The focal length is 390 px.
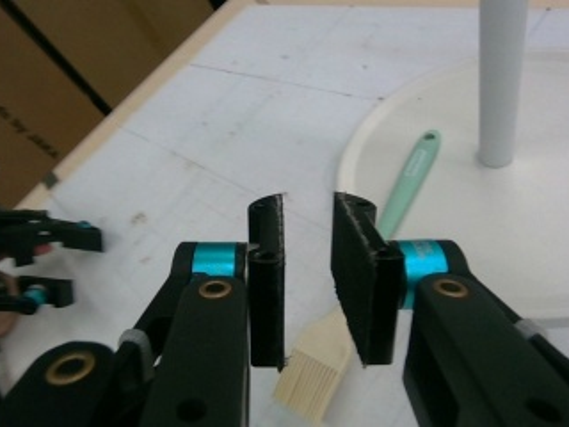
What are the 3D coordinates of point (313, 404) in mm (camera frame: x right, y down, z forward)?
(15, 98, 198)

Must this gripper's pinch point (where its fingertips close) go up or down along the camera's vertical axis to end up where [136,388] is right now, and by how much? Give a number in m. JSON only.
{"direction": "down", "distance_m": 0.020}

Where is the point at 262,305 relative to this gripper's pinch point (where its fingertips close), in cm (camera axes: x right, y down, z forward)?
(-0.9, 1.2, -3.4)

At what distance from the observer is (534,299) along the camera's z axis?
0.193 meters

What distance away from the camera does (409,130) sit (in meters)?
0.288

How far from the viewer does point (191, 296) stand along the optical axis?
0.064m

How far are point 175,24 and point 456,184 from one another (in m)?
1.979

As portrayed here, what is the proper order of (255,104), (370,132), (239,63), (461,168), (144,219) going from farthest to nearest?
(239,63)
(255,104)
(144,219)
(370,132)
(461,168)

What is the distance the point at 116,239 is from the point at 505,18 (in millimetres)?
347

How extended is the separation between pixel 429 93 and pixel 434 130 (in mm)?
44

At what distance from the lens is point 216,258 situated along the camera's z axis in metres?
0.082

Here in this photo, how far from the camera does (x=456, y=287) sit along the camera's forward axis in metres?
0.070

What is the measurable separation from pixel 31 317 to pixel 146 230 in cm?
13.8

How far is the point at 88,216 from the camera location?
1.360 feet

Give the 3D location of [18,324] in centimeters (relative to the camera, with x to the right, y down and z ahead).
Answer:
(-25.5, 10.6, 35.7)

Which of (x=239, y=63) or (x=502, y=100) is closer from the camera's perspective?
(x=502, y=100)

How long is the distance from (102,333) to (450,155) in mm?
297

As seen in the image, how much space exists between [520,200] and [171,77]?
45.6cm

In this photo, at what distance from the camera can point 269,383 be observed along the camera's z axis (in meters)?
0.231

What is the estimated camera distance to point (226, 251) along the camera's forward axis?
84mm

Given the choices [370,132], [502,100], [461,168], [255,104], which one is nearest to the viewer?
[502,100]

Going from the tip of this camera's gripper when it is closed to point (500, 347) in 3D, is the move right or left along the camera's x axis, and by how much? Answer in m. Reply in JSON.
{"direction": "right", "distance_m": 0.026}

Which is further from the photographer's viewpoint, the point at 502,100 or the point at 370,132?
the point at 370,132

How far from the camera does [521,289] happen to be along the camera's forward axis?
198mm

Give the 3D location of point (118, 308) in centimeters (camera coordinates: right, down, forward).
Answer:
(-13.9, 7.9, 31.7)

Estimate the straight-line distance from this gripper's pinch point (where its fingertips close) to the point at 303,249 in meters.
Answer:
0.165

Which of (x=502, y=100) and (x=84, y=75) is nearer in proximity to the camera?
(x=502, y=100)
